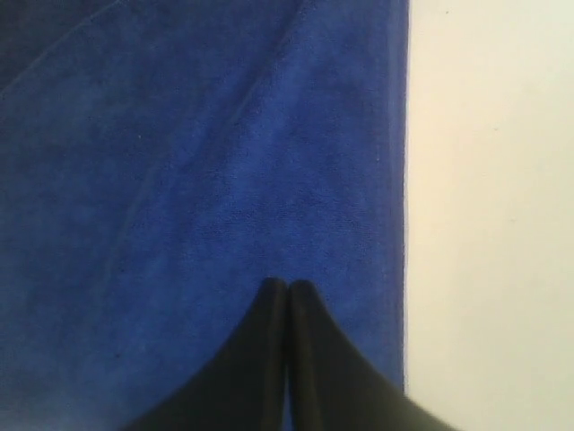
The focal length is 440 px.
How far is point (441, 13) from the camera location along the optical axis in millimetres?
243

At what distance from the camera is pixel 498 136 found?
228mm

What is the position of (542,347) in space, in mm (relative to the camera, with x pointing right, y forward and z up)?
(120, 210, -71)

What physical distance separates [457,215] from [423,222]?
0.017 metres

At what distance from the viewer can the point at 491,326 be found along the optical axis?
0.215m

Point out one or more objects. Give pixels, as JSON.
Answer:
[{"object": "towel", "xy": [225, 162]}]

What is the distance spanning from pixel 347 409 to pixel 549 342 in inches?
7.46

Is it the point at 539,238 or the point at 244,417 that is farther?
the point at 539,238

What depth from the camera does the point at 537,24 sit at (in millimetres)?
233

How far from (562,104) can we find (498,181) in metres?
0.051

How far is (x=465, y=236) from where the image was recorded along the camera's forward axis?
22.3 cm

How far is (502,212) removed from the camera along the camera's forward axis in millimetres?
222

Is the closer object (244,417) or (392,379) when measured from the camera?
(244,417)

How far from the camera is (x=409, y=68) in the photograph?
0.790 ft

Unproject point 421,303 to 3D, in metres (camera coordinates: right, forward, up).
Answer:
(0.068, 0.221, -0.053)

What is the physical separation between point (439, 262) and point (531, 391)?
0.070 metres

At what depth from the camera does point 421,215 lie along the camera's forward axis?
228 millimetres
